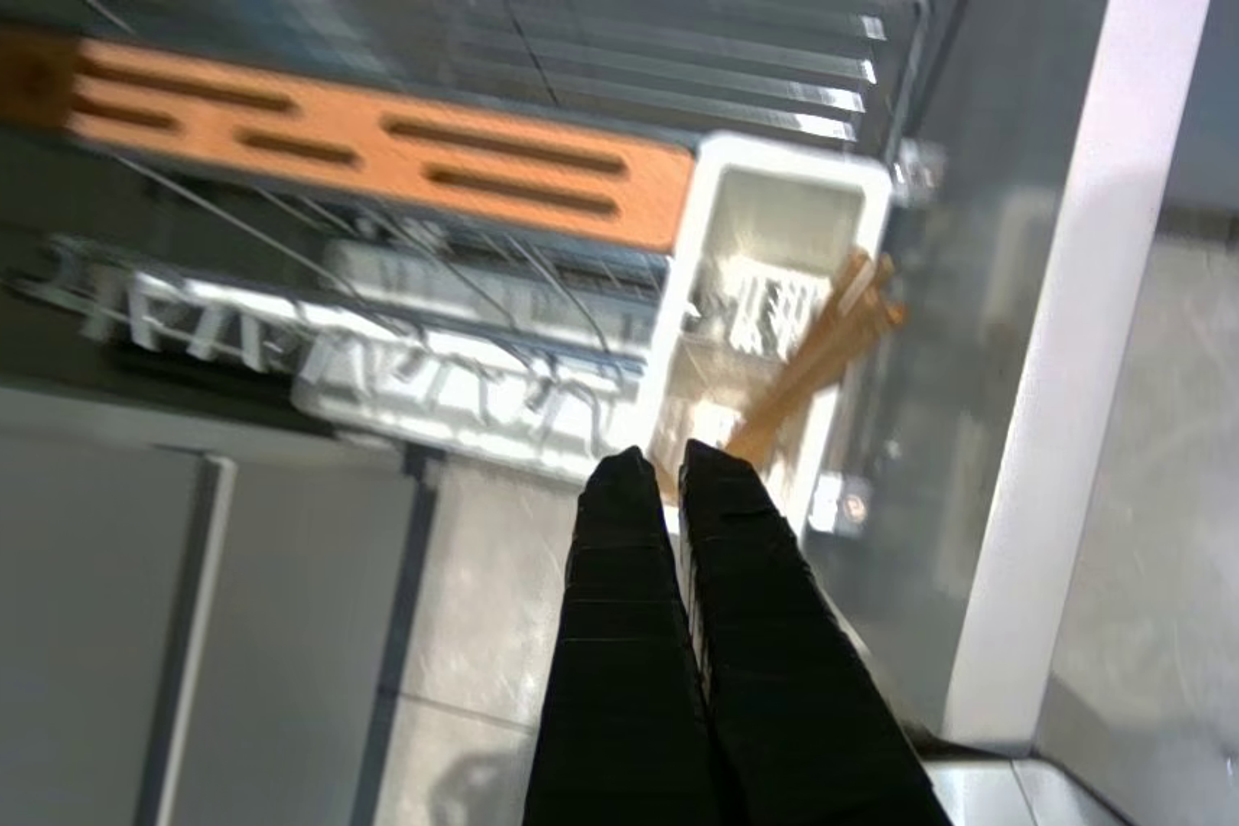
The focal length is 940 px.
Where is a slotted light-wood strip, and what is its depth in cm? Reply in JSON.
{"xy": [371, 139], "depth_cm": 39.5}
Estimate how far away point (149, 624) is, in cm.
54.6
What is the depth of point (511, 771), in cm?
100.2
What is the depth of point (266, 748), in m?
0.72
